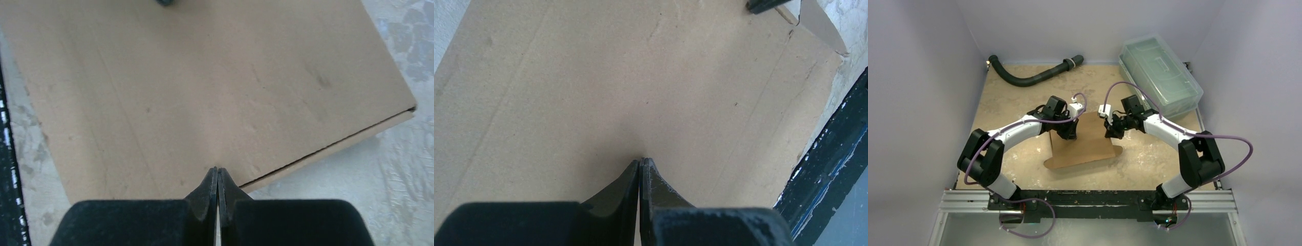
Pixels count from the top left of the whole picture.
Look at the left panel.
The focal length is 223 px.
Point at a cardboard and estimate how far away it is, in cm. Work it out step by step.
Pixel: (179, 77)
Edges: (30, 101), (416, 101)
Size in pixels = 416 - 30 = 386 px
Real size ≈ 26.9 cm
Depth = focal length × real size / size in pixels = 223 × 26.9 / 386 = 15.5 cm
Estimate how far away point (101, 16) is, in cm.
16.6
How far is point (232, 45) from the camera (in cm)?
16.2
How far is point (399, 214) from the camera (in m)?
0.197
